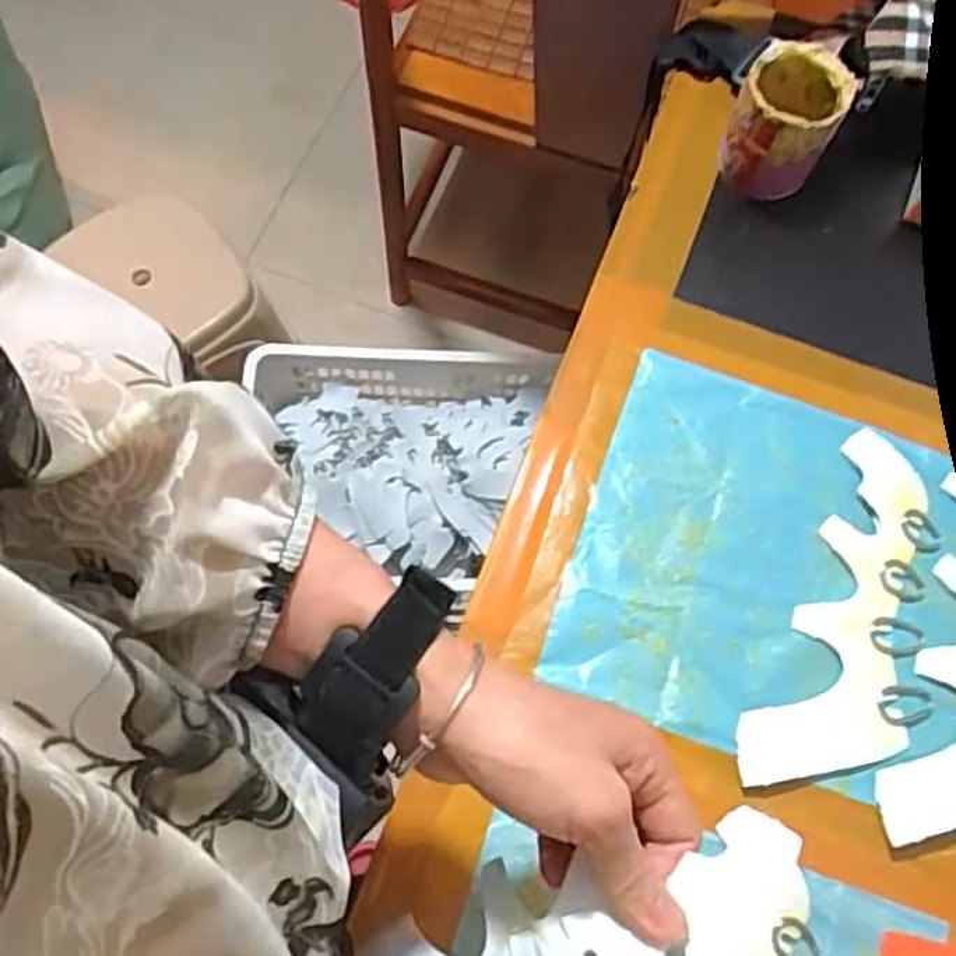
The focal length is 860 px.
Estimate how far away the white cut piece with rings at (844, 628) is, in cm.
49.3
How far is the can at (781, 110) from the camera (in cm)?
57.7
